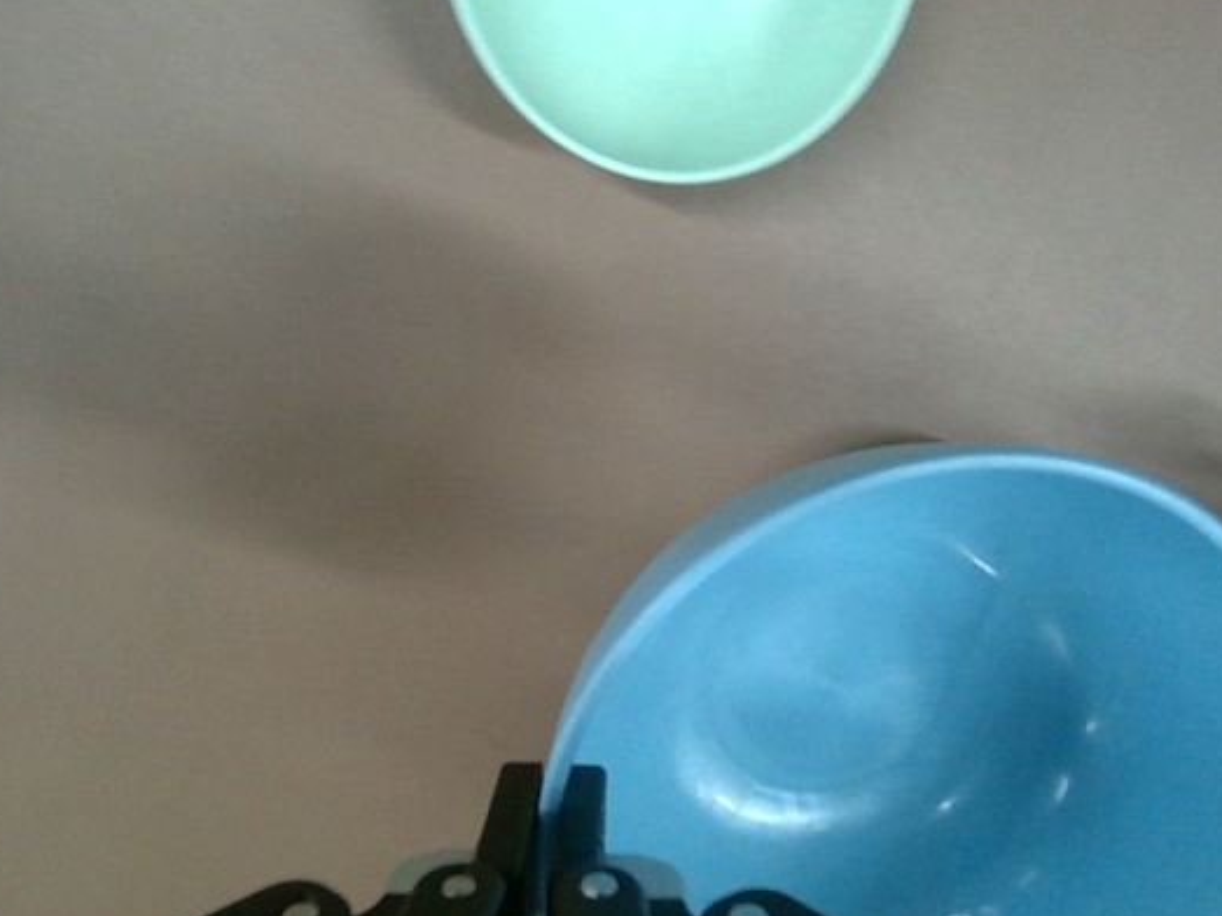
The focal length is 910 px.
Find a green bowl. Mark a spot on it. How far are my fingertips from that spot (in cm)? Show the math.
Where the fingertips would meet: at (551, 850), depth ≈ 16.4 cm
Green bowl: at (676, 59), depth ≈ 29.7 cm
Forward = object depth - fingertip depth = 29.7 - 16.4 = 13.3 cm
Right of the fingertips ≈ 3.3 cm
Down from the fingertips ≈ -21.0 cm
Total distance = √(forward² + right² + down²) = √(13.3² + 3.3² + (-21.0)²) = 25.1 cm
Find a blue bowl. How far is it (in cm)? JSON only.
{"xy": [982, 702], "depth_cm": 19.6}
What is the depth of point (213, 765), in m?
0.386
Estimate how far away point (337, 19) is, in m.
0.291
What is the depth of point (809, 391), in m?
0.355
